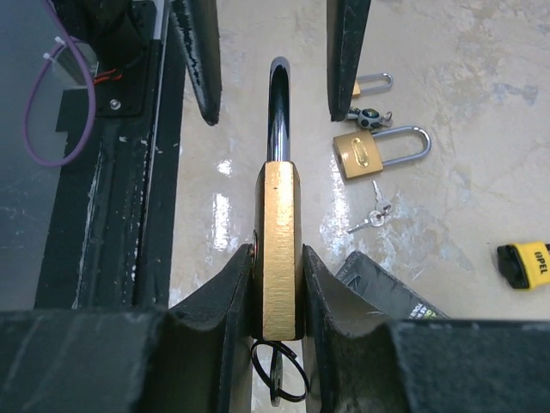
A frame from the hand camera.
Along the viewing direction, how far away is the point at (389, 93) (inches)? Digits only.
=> 17.4
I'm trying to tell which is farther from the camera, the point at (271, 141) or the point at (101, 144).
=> point at (101, 144)
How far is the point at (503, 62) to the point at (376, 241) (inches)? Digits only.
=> 12.1
